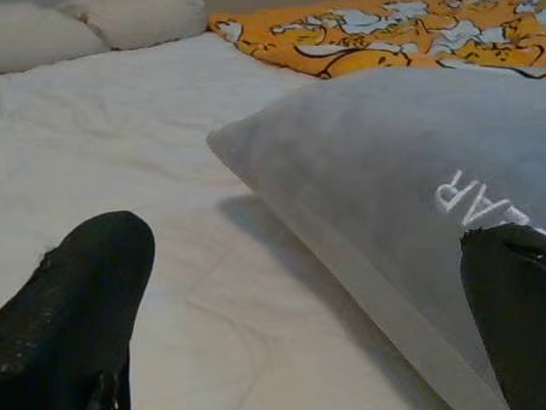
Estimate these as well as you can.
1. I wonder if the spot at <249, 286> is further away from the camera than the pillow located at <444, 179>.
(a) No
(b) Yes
b
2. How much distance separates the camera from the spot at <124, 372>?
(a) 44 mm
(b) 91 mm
b
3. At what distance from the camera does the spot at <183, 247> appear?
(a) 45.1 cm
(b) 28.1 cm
a
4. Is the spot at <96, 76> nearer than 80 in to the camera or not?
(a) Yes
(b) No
a
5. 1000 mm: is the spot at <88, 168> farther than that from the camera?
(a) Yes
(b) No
b
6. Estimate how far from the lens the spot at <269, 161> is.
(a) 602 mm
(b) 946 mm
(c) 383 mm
c
